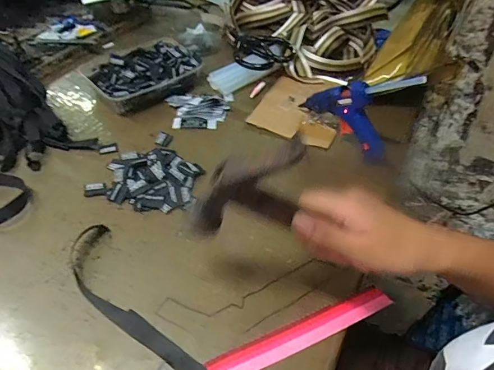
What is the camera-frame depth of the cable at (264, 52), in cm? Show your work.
Edges: (233, 51), (294, 55)
Real size across the line of sight ≈ 10.3 cm
Apparent size = sqrt((294 - 233)^2 + (55 - 51)^2) = 61 px
Focal length ≈ 360 px
Depth = focal length * real size / apparent size = 360 * 10.3 / 61 = 60.8 cm
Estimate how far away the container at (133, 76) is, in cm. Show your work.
Edges: (96, 92), (200, 58)
Real size across the line of sight ≈ 17.5 cm
Apparent size = sqrt((200 - 96)^2 + (92 - 58)^2) = 109 px
Depth = focal length * real size / apparent size = 360 * 17.5 / 109 = 57.8 cm
